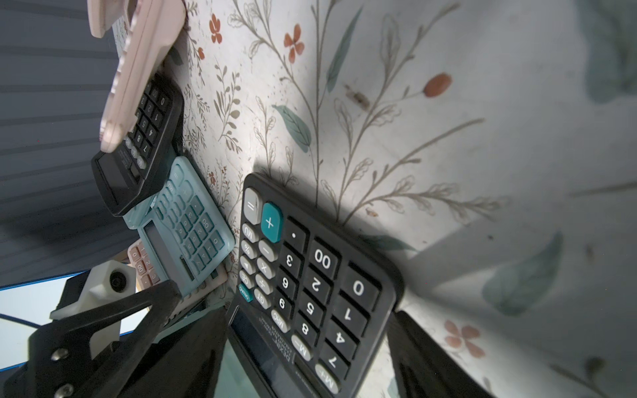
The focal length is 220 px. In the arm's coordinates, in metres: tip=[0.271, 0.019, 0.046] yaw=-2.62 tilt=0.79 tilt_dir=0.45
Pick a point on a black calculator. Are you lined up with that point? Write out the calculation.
Black calculator: at (311, 285)
Going straight down, the gripper lands at: (345, 288)
Offset right in the image ≈ -0.021 m
Offset up in the image ≈ -0.010 m
Image right, in the arm's axes = (cos(yaw), sin(yaw)) = (cos(-2.62), sin(-2.62)) = (-0.867, -0.498)
Image up, in the arm's axes = (-sin(yaw), cos(yaw)) = (0.498, -0.867)
Move = offset right × image right + offset up × image up = -0.021 × (-0.867, -0.498) + (-0.010) × (0.498, -0.867) = (0.013, 0.019) m
Target = tip + move = (0.271, 0.019) + (0.013, 0.019) = (0.284, 0.038) m
Distance to move = √(0.013² + 0.019²) = 0.023 m
Lined up (within 0.02 m)? 0.023 ≥ 0.02, so no
